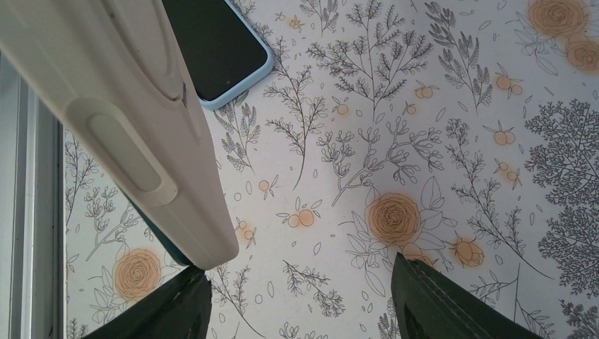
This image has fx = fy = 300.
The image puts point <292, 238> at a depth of 0.23 m.
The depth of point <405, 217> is 0.22 m.
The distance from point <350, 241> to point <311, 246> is 0.03 m.
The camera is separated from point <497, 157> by 0.23 m.
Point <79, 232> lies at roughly 0.25 m from the camera.
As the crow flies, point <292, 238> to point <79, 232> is 0.18 m.
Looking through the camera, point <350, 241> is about 0.22 m away.
